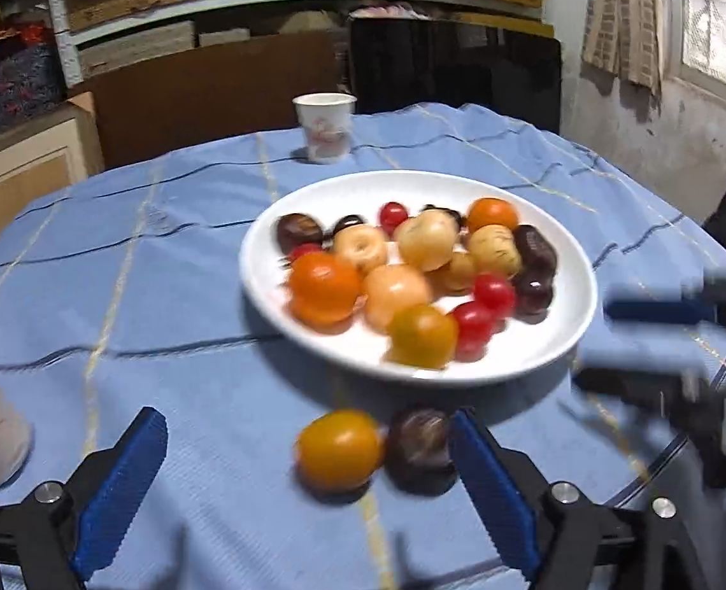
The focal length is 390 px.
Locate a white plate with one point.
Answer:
[560, 335]

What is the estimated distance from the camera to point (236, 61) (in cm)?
105.4

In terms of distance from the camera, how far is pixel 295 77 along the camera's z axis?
1153mm

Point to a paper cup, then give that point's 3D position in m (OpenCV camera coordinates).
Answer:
(325, 128), at (-0.041, -0.205, 0.450)

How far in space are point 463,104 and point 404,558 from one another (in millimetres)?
1482

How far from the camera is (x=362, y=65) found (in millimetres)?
1135

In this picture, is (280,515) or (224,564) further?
(280,515)

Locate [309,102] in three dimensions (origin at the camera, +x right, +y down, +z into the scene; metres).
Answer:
(-0.062, -0.247, 0.455)

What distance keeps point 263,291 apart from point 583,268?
22.6cm

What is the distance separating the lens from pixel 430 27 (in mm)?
1112

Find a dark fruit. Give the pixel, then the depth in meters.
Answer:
(419, 449), 0.169 meters

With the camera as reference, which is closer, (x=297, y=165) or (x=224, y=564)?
(x=224, y=564)

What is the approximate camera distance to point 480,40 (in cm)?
119.7

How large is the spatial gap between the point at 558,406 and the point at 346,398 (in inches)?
5.09

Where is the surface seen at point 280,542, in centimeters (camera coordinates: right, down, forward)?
(-3.4, 11.2, 14.9)

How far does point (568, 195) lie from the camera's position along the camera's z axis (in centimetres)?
40.7

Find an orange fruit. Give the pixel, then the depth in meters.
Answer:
(338, 450), 0.157 meters

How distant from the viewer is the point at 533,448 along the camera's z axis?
18.9 cm

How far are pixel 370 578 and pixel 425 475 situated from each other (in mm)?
53

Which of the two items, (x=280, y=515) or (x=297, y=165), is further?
(x=297, y=165)

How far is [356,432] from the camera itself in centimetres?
16.3
